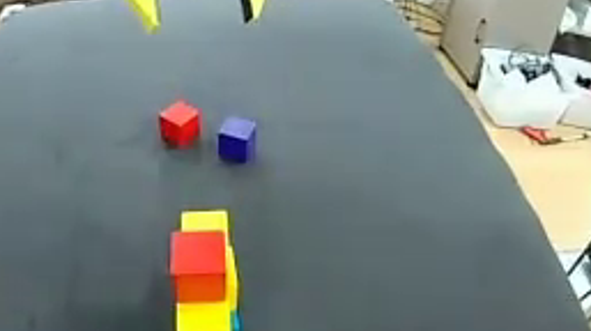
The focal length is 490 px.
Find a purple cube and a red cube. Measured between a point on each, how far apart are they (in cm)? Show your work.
Purple cube: at (240, 132), depth: about 47.2 cm
Red cube: at (198, 251), depth: about 27.0 cm
Gap across the image: about 11.1 cm
Depth gap = 47.2 - 27.0 = 20.2 cm
Total distance = sqrt(gap across the image^2 + depth gap^2) = sqrt(11.1^2 + 20.2^2) = 23.0 cm
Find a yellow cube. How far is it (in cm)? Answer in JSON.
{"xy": [203, 322], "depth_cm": 27.4}
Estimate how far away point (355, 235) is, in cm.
43.2
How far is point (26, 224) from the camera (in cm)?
42.9
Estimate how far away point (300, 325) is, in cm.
37.3
